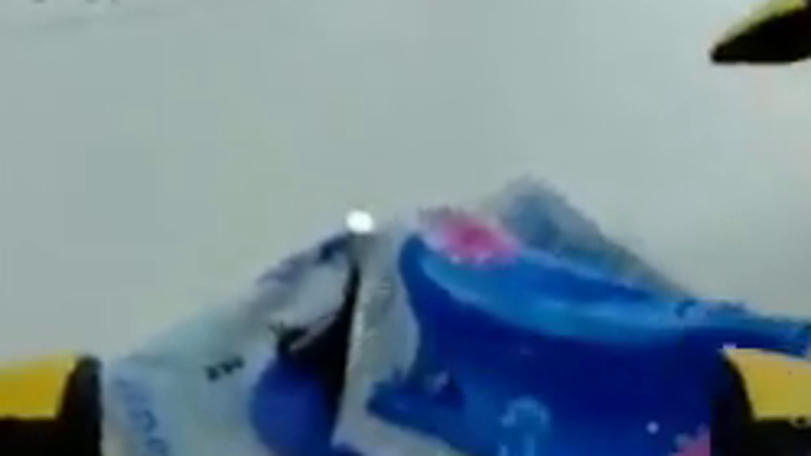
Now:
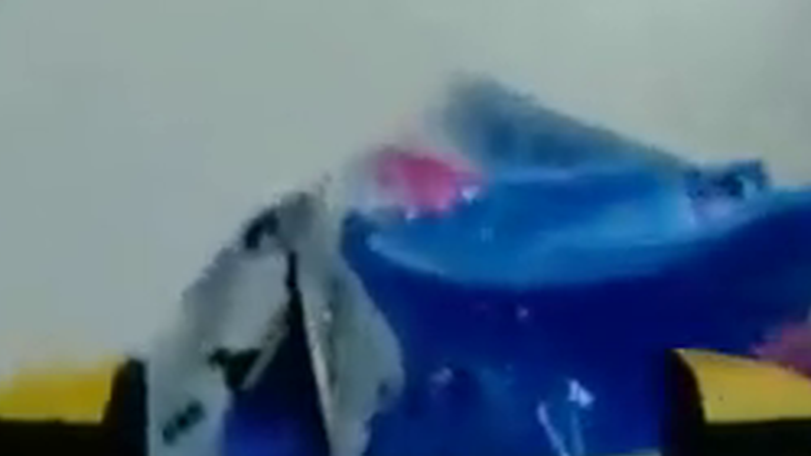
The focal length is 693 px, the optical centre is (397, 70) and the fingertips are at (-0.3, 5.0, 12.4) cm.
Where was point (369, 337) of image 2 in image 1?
[399, 328]
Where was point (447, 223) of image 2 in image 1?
[481, 272]
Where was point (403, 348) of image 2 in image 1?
[419, 347]
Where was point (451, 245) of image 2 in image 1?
[480, 286]
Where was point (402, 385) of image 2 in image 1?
[408, 373]
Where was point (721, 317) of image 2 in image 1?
[673, 401]
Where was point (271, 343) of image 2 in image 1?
[320, 325]
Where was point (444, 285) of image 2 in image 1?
[466, 309]
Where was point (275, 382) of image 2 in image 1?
[312, 353]
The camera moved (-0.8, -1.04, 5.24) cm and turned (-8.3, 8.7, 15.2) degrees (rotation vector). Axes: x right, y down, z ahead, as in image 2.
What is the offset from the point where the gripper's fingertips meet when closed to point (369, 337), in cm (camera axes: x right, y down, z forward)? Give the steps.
Match in image 1: (399, 328)
Lens distortion: small
Corrected for the turn = (399, 328) rotated by (8.3, -8.7, -15.2) degrees = (349, 225)
Shift in y = 225 - 337 = -112 px
Pixels from centre = 225 - 70 = 155 px
Depth = (focal length * move down - pixels from centre * move ahead) / shift = (693 * (-1.04) - 155 * 5.24) / (-112) = (-720.72 - 812.2) / (-112) = -1532.92 / (-112) = 13.7 cm
Right of the camera: about -0.6 cm
Down from the camera: about 5.6 cm
From the fingertips = (right, down, depth) - fingertips = (-0.6, 5.6, 13.7) - (-0.3, 5.0, 12.4) = (-0.3, 0.6, 1.3) cm
Would the fingertips close on that exact spot? maybe
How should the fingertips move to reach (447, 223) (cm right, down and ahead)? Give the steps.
Match in image 1: (481, 272)
Lens distortion: small
Corrected for the turn = (481, 272) rotated by (8.3, -8.7, -15.2) degrees = (411, 152)
Shift in y = 152 - 223 = -71 px
Pixels from centre = 152 - 70 = 82 px
Depth = (focal length * move down - pixels from centre * move ahead) / shift = (693 * (-1.04) - 82 * 5.24) / (-71) = (-720.72 - 429.68) / (-71) = -1150.4 / (-71) = 16.2 cm
Right of the camera = (x - centre x) * depth / focal length = (447 - 397) * 16.2 / 693 = 1.2 cm
Down from the camera = (y - centre y) * depth / focal length = (223 - 70) * 16.2 / 693 = 3.6 cm
From the fingertips = (right, down, depth) - fingertips = (1.2, 3.6, 16.2) - (-0.3, 5.0, 12.4) = (1.5, -1.4, 3.8) cm
Would the fingertips close on that exact spot? no
